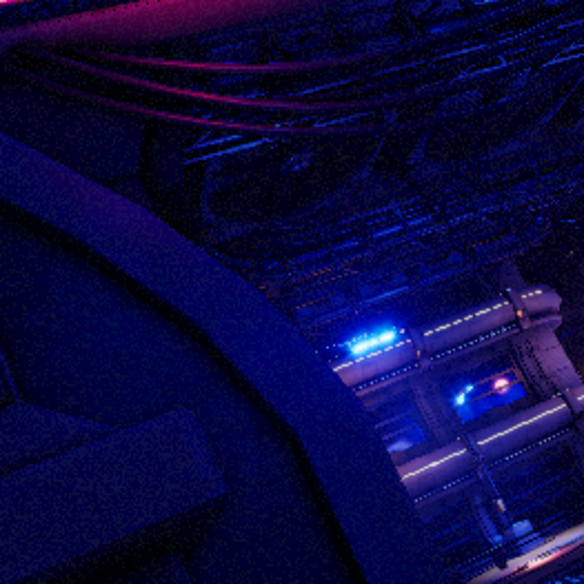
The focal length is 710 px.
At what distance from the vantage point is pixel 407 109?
19.5 metres

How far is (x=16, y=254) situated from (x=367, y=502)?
13.0ft

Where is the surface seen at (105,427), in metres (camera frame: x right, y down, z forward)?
(-0.89, 0.66, 3.30)

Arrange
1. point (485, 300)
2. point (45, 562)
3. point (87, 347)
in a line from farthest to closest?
point (485, 300) > point (87, 347) > point (45, 562)

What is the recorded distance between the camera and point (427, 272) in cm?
2636

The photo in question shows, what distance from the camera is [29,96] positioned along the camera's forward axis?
946 centimetres

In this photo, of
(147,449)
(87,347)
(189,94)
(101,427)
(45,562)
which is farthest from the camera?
(189,94)

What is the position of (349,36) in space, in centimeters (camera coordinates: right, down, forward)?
(92, -403, 1255)

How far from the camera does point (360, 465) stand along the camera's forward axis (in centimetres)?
611

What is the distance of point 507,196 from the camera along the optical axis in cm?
2266

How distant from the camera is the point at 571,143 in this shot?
28.0 m

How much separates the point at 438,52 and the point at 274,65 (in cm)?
588

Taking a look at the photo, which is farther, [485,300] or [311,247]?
[485,300]

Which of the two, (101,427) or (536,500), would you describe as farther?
(536,500)

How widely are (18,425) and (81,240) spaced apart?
11.1ft

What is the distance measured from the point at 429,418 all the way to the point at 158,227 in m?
22.2

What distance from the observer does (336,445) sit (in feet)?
20.2

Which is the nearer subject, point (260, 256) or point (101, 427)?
point (101, 427)

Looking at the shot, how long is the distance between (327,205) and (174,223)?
1106cm

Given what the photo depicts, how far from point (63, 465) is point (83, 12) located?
529 centimetres

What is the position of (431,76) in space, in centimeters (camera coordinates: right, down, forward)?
(149, -223, 822)

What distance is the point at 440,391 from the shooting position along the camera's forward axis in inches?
1114

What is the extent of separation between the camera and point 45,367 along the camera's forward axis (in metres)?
6.26
